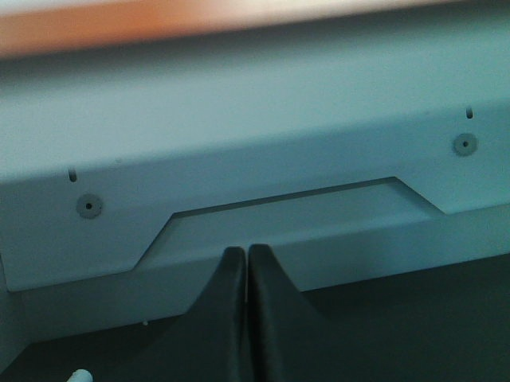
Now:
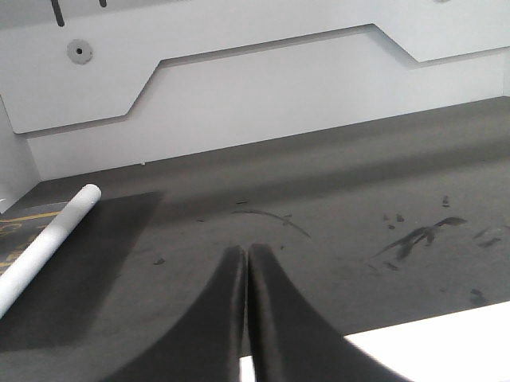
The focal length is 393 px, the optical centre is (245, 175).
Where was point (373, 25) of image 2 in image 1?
[394, 177]
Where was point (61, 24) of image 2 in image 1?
[73, 179]
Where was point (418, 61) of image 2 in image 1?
[445, 213]
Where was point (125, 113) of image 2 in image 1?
[131, 268]
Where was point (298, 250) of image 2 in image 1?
out of view
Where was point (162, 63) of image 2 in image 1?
[175, 215]
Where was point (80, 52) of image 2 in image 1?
[89, 207]
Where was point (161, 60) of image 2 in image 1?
[173, 213]
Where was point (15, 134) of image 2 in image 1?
[9, 293]
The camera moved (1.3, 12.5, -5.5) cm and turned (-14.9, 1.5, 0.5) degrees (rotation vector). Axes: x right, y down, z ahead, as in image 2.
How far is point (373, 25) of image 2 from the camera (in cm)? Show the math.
In image 1: (394, 177)
Lens distortion: small
Without the rotation = (394, 177) rotated by (14.9, -1.5, -0.5) degrees = (387, 72)
Disparity in y = 72 − 25 = 47 px
Pixels from centre = 72 − 175 = -103 px
Depth = (focal length × move down − pixels from centre × move ahead) / disparity = (393 × 12.5 − (-103) × (-5.5)) / 47 = (4912.5 − 566.5) / 47 = 4346 / 47 = 92.5 cm
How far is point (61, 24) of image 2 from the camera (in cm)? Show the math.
In image 1: (73, 179)
Lens distortion: small
Without the rotation = (73, 179) rotated by (14.9, -1.5, -0.5) degrees = (54, 76)
Disparity in y = 76 − 24 = 52 px
Pixels from centre = 76 − 175 = -99 px
Depth = (focal length × move down − pixels from centre × move ahead) / disparity = (393 × 12.5 − (-99) × (-5.5)) / 52 = (4912.5 − 544.5) / 52 = 4368 / 52 = 84.0 cm
